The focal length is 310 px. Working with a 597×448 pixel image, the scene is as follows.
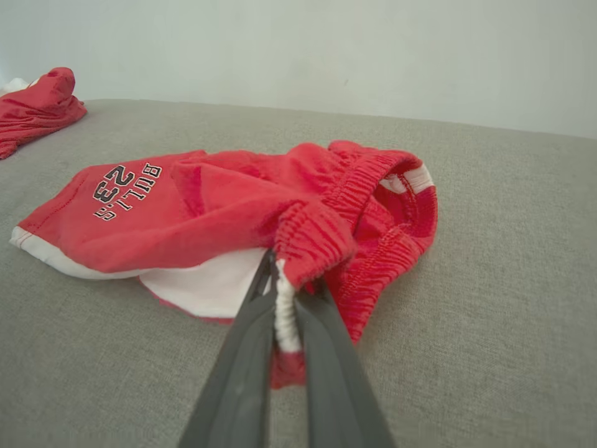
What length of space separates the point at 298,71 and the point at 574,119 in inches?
18.82

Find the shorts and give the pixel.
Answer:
[199,212]

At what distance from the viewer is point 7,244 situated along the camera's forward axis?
0.859 ft

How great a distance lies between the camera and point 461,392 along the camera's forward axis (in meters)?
0.143

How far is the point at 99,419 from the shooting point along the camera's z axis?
15.6 cm

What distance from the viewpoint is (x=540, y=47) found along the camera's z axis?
1.476ft

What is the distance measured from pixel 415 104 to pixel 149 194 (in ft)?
1.637

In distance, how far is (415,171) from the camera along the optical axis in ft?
0.621

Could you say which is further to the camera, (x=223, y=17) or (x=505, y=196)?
(x=223, y=17)

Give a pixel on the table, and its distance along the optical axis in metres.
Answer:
[522,279], 0.186 metres

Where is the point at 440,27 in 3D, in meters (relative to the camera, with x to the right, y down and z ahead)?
(0.222, -0.306, 0.488)

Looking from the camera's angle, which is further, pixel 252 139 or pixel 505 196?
pixel 252 139

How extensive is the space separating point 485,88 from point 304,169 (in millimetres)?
478

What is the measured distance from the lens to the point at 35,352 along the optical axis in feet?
0.617

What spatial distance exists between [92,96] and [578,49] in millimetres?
1078

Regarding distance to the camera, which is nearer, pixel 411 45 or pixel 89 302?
pixel 89 302

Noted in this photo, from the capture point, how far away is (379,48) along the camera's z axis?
538 millimetres

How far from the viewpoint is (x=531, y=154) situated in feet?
0.999

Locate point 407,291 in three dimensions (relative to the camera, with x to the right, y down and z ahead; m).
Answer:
(0.068, 0.042, 0.187)
